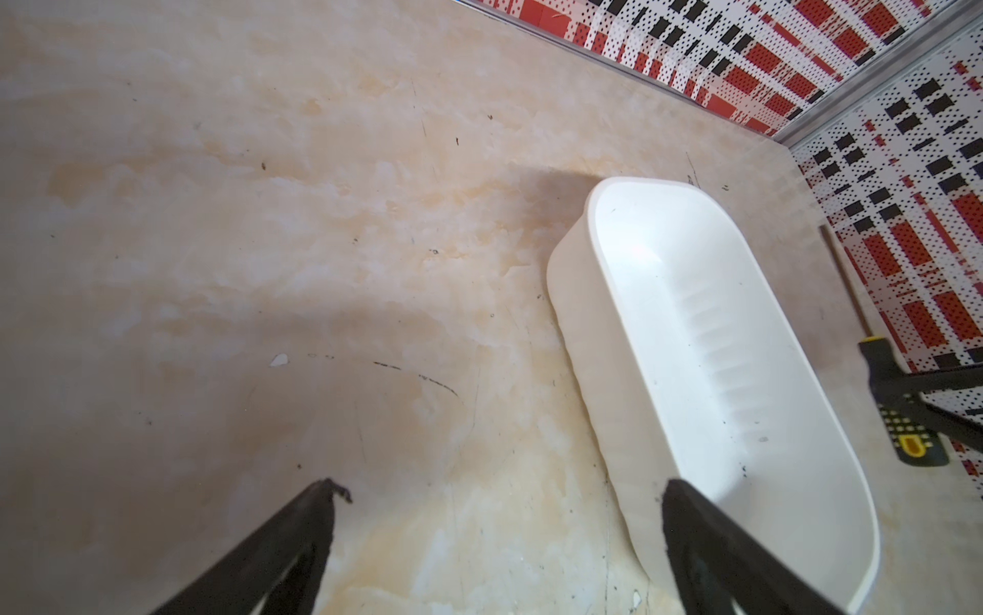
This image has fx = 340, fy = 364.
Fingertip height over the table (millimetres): 84
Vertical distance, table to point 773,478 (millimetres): 21
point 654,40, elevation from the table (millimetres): 34
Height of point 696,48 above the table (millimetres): 48
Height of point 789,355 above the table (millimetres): 61
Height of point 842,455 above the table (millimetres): 63
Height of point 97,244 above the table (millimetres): 0
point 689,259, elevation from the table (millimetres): 30
